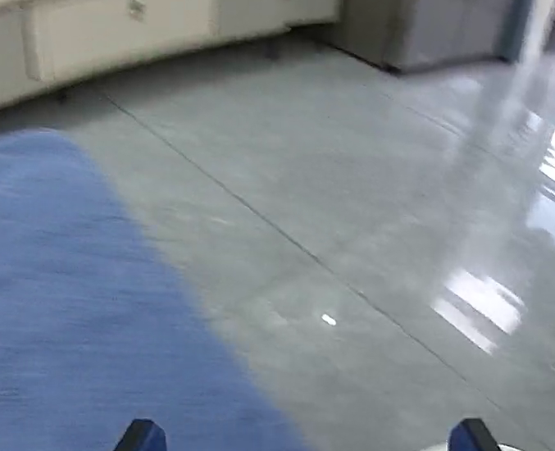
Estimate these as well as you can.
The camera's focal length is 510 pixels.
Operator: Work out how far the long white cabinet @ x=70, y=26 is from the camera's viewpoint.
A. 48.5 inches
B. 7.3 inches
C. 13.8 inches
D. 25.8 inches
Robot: A
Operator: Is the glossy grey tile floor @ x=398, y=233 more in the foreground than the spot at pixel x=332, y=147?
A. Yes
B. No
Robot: A
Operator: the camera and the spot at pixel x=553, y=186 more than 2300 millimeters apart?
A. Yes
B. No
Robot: B
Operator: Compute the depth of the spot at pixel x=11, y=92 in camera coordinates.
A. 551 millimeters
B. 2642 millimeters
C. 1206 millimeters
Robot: C
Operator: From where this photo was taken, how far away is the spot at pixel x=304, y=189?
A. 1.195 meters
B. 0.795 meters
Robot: A
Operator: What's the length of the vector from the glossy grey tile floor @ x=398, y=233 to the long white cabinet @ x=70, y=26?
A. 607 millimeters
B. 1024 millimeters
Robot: B
